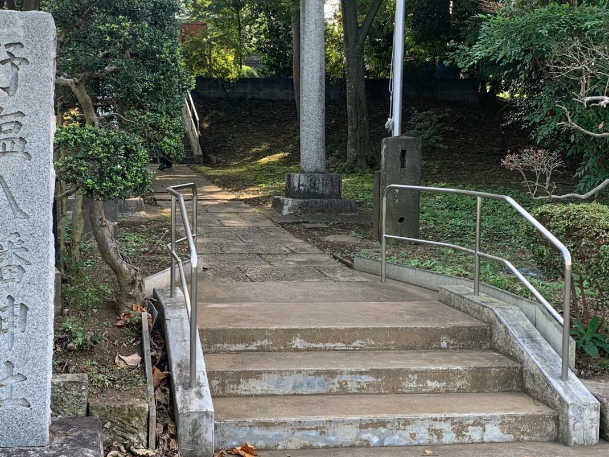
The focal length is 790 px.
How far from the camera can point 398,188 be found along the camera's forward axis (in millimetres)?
9368

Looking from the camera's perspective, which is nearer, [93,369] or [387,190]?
[93,369]

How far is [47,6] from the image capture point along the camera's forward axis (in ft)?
20.3

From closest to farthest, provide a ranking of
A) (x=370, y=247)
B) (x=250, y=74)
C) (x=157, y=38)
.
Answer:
(x=157, y=38) < (x=370, y=247) < (x=250, y=74)

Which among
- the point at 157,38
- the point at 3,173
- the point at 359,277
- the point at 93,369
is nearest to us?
the point at 3,173

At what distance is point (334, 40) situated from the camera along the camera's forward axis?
27.3 meters

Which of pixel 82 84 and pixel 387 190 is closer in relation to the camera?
pixel 82 84

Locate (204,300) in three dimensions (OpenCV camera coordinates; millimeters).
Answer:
(-892, 641, 7018)

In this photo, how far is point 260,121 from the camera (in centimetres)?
2475

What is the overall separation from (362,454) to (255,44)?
24657mm

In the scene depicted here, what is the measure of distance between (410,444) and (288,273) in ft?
11.0

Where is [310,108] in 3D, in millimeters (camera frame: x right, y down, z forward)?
(87, -1970, 13073)

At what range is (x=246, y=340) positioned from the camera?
612 cm

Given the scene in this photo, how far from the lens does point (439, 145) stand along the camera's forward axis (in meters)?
21.2

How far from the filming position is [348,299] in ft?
24.0

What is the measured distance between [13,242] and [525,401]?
3.70m

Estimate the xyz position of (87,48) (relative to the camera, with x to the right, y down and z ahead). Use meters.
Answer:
(-1.71, -1.42, 6.05)

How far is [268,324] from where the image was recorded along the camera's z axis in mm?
6237

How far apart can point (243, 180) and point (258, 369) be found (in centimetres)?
1277

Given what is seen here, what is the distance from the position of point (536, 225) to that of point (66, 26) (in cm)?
391

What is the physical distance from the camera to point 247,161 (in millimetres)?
21412

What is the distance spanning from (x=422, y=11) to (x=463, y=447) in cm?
1697

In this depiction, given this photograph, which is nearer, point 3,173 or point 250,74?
point 3,173
